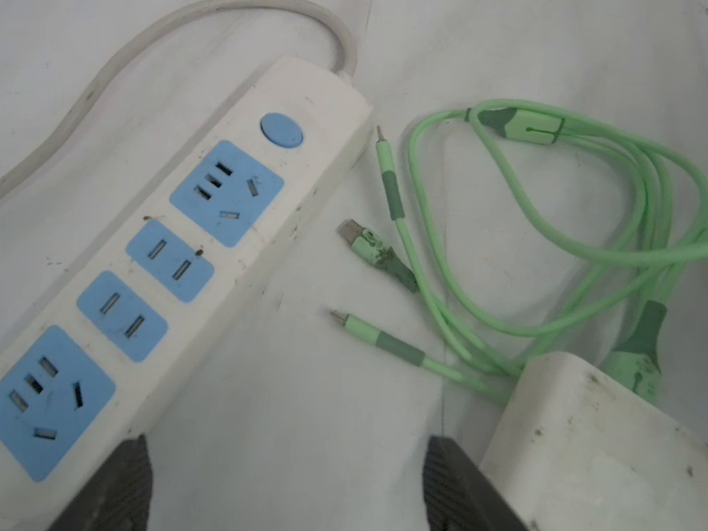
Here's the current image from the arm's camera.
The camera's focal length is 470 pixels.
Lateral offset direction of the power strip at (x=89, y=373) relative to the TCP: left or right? Left.
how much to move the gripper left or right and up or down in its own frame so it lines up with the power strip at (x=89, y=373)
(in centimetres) Left by 7 centimetres, down by 3 centimetres.
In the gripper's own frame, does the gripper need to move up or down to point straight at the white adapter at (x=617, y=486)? Down.
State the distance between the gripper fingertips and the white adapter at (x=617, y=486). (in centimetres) 10 centimetres.
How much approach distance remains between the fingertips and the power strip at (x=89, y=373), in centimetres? 5 centimetres.
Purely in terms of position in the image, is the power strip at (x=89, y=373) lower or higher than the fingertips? Higher.
